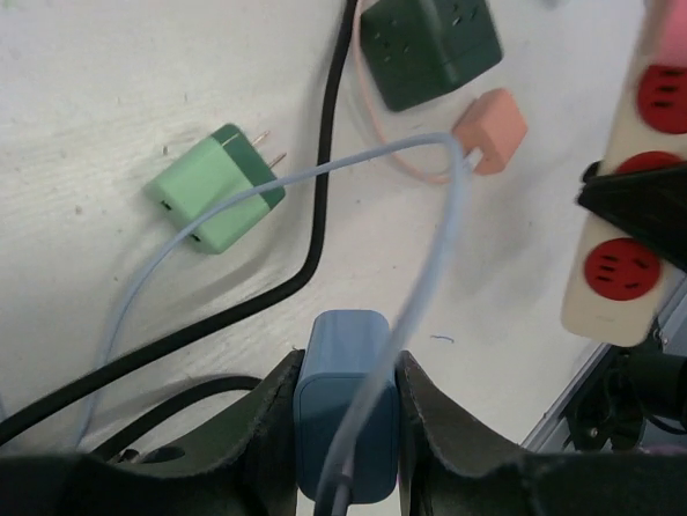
[request] If the light green plug were pushed farther away from the gripper in the camera view, which side of the gripper would it end up on, left or right?
[reply] Left.
[request] If the arm adds an item to the left end of the row formed by the dark green adapter cube at (425, 46) and the light green plug, which one does it go next to, the dark green adapter cube at (425, 46) or the light green plug?
[reply] The light green plug.
[request] In pixel coordinates with the origin at the top-left and y increasing downward, which has the larger y value: the light green plug or the dark green adapter cube at (425, 46)?
[reply] The light green plug.
